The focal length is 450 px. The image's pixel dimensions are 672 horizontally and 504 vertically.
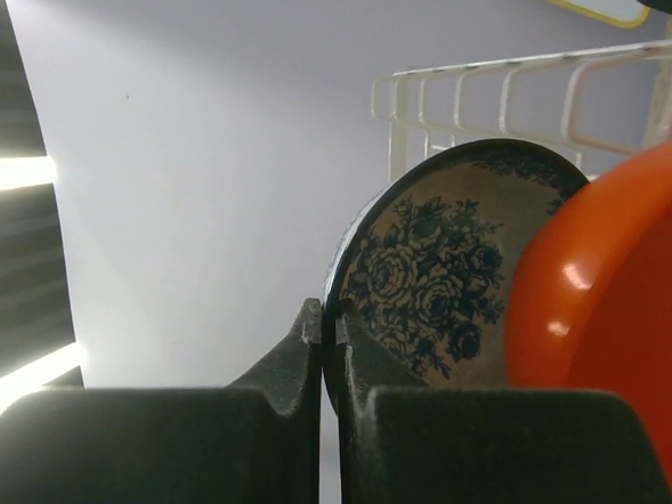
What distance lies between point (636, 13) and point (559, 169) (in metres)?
0.34

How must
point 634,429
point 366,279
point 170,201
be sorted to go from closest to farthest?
1. point 634,429
2. point 366,279
3. point 170,201

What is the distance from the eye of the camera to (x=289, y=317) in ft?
2.29

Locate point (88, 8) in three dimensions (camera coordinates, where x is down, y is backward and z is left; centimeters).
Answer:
(-37.6, -68.9, 38.3)

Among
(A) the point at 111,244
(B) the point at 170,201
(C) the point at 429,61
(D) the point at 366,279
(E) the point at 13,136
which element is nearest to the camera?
(D) the point at 366,279

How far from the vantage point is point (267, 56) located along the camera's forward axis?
598mm

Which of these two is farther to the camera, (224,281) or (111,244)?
(111,244)

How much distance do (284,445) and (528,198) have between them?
0.481 ft

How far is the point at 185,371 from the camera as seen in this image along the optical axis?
0.82m

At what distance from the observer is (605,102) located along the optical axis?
0.47m

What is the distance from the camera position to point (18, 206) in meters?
1.63

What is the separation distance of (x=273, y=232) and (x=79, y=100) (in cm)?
41.6

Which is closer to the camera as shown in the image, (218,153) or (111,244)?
(218,153)

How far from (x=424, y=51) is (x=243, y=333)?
1.646ft

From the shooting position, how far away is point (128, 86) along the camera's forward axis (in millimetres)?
701

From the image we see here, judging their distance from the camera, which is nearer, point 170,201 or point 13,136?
point 170,201

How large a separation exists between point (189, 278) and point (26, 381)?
59.12 inches

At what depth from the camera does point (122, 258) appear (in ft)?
2.66

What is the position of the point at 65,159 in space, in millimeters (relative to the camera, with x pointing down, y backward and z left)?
(-167, -800, 487)

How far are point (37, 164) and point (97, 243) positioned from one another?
39.89 inches

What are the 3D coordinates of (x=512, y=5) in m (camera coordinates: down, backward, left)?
(-0.262, -0.476, -0.188)

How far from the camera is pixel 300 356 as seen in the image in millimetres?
94

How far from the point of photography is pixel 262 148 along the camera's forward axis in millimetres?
638
